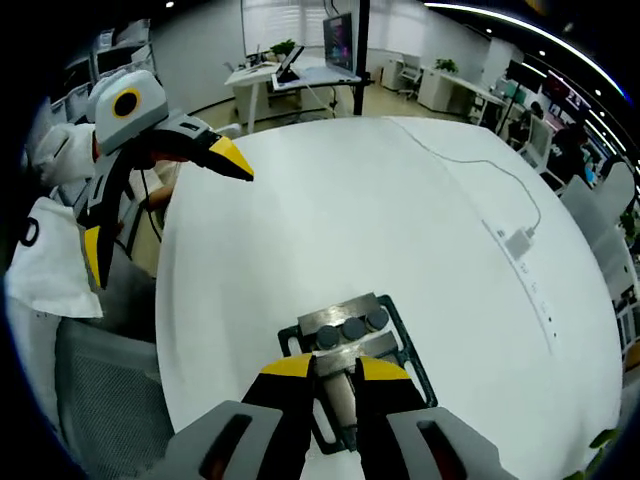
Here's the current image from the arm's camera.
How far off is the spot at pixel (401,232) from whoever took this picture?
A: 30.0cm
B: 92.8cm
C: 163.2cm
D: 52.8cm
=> A
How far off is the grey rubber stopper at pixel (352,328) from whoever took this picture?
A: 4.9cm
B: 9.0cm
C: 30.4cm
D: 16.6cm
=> D
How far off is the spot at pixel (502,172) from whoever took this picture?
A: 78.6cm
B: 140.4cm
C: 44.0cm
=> C
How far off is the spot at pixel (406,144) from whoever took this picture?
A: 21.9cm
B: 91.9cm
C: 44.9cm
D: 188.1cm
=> C
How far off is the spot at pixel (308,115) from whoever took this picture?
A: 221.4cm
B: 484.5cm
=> A
